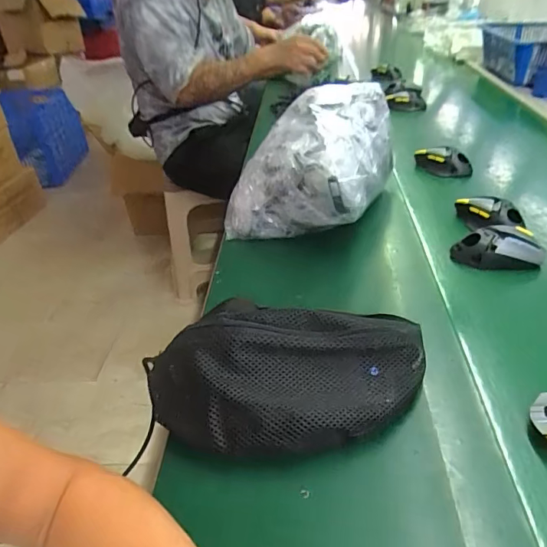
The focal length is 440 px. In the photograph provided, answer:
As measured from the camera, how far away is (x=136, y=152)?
1735 mm

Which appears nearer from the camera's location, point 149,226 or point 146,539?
point 146,539

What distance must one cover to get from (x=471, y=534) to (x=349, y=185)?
38.7 centimetres

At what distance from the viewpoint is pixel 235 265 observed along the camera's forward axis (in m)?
0.700

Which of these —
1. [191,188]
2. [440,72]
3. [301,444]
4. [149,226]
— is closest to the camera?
[301,444]

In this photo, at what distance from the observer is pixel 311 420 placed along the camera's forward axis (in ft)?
1.238

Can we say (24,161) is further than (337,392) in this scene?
Yes

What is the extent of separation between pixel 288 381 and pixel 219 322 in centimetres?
8.7

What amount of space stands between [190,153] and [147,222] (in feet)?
2.307

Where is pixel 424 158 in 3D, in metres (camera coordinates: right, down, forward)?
(0.286, -0.217, 0.828)

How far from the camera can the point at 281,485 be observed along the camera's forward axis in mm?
363

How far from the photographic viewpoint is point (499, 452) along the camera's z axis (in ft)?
1.173

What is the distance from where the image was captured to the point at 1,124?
2106mm

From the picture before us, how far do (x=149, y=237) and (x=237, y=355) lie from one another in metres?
1.602

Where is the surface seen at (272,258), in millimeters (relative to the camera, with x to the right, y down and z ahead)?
(-1, -22, 687)

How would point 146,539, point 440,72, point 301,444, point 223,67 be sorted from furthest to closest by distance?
point 440,72
point 223,67
point 301,444
point 146,539

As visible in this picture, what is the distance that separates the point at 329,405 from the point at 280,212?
32.8 centimetres

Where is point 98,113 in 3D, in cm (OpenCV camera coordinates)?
(-64.5, -59.0, 172.7)

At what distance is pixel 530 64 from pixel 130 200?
152.4 cm

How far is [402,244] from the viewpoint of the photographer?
2.067 ft

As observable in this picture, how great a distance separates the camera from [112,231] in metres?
2.001

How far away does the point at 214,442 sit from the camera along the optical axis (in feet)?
1.255
